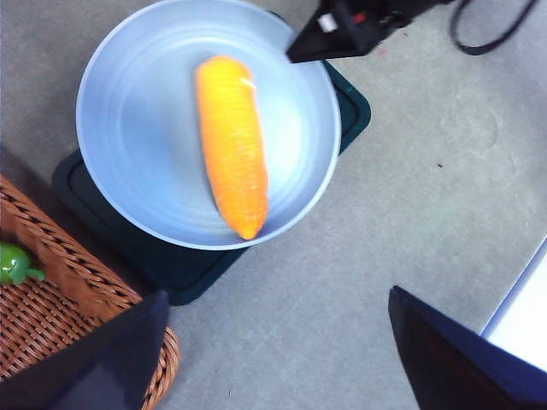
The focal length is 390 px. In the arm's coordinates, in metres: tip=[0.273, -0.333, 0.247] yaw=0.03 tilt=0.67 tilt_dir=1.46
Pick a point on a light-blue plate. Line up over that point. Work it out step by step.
Light-blue plate: at (129, 120)
Spot straight below the gripper: (252, 318)
Gap right in the picture ≈ -0.106 m
Gap up in the picture ≈ 0.158 m
Picture right, in the arm's axes = (cos(yaw), sin(yaw)) = (cos(0.03), sin(0.03)) = (1.000, 0.030)
Picture up, in the arm's axes = (-sin(yaw), cos(yaw)) = (-0.030, 1.000)
Move = gap right × picture right + gap up × picture up = -0.106 × (1.000, 0.030) + 0.158 × (-0.030, 1.000) = (-0.111, 0.155) m
Goal = tip + move = (0.273, -0.333) + (-0.111, 0.155) = (0.162, -0.178) m
Distance to move = √((-0.111)² + 0.155²) = 0.191 m
Lined up to begin with (within 0.02 m)? 0.191 ≥ 0.02, so no
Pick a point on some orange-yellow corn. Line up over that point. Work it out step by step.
Orange-yellow corn: at (232, 143)
Spot straight below the gripper: (252, 318)
Gap right in the picture ≈ -0.020 m
Gap up in the picture ≈ 0.126 m
Picture right, in the arm's axes = (cos(yaw), sin(yaw)) = (cos(0.03), sin(0.03)) = (1.000, 0.030)
Picture up, in the arm's axes = (-sin(yaw), cos(yaw)) = (-0.030, 1.000)
Move = gap right × picture right + gap up × picture up = -0.020 × (1.000, 0.030) + 0.126 × (-0.030, 1.000) = (-0.024, 0.125) m
Goal = tip + move = (0.273, -0.333) + (-0.024, 0.125) = (0.249, -0.208) m
Distance to move = √((-0.024)² + 0.125²) = 0.127 m
Lined up to begin with (within 0.02 m)? 0.127 ≥ 0.02, so no
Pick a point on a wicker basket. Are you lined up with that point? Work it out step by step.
Wicker basket: at (43, 317)
Spot straight below the gripper: (252, 318)
Gap right in the picture ≈ -0.161 m
Gap up in the picture ≈ 0.001 m
Picture right, in the arm's axes = (cos(yaw), sin(yaw)) = (cos(0.03), sin(0.03)) = (1.000, 0.030)
Picture up, in the arm's axes = (-sin(yaw), cos(yaw)) = (-0.030, 1.000)
Move = gap right × picture right + gap up × picture up = -0.161 × (1.000, 0.030) + 0.001 × (-0.030, 1.000) = (-0.161, -0.004) m
Goal = tip + move = (0.273, -0.333) + (-0.161, -0.004) = (0.112, -0.337) m
Distance to move = √((-0.161)² + (-0.004)²) = 0.161 m
Lined up (within 0.02 m)? 0.161 ≥ 0.02, so no
